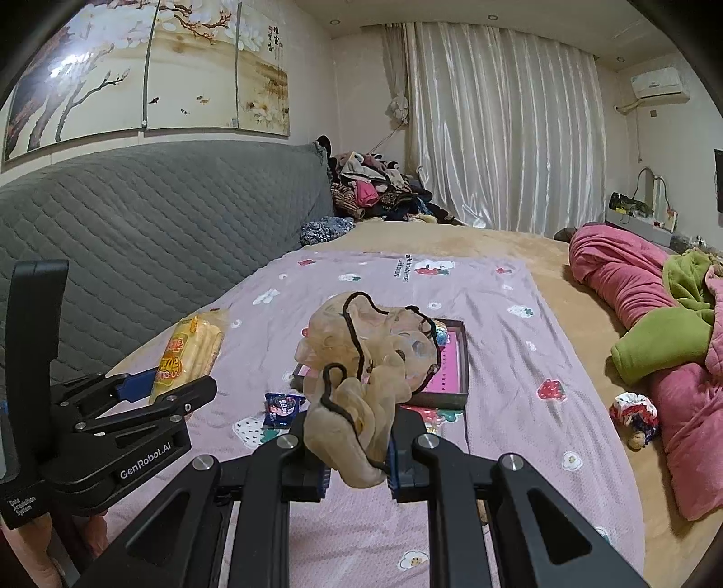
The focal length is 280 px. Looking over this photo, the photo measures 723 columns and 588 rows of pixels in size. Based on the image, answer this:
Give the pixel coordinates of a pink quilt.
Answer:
[632,289]

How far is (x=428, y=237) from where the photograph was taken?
137.0cm

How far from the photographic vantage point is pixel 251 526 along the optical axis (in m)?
0.04

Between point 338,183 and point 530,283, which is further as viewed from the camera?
point 338,183

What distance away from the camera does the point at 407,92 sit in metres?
2.07

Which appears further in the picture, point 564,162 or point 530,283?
point 564,162

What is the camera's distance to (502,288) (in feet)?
2.50

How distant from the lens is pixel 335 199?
1.88 meters

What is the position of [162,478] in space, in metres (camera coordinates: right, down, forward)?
(-0.293, 0.242, 0.283)

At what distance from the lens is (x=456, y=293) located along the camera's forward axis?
75.1 cm

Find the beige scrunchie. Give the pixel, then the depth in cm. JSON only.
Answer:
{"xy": [370, 357], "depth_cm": 9.8}

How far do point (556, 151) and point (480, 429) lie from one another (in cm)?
298.4

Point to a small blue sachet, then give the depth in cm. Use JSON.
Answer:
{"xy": [282, 409], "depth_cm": 40.8}

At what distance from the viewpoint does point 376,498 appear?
0.937ft

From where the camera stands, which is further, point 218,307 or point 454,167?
point 454,167

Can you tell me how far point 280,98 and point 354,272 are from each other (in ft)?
5.04

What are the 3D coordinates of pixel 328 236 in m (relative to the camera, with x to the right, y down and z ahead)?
(-0.162, -0.422, 1.432)

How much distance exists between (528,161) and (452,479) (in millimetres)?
3000

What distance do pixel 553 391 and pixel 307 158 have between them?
5.843ft

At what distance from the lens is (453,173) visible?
2.26 meters
